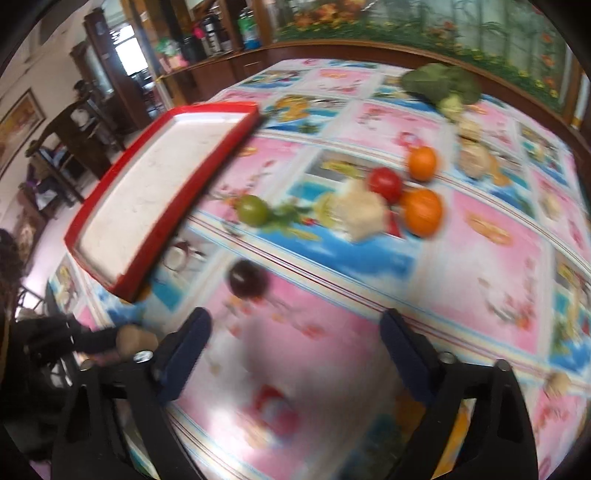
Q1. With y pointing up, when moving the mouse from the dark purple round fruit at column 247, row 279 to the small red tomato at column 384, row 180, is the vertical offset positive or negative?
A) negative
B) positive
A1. B

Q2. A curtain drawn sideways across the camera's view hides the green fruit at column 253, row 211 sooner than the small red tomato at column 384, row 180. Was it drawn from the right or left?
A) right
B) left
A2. B

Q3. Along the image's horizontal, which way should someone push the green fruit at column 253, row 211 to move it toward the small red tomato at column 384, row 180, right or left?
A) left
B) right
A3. B

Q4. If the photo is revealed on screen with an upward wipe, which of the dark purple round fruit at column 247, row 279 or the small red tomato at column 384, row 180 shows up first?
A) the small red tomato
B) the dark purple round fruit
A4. B

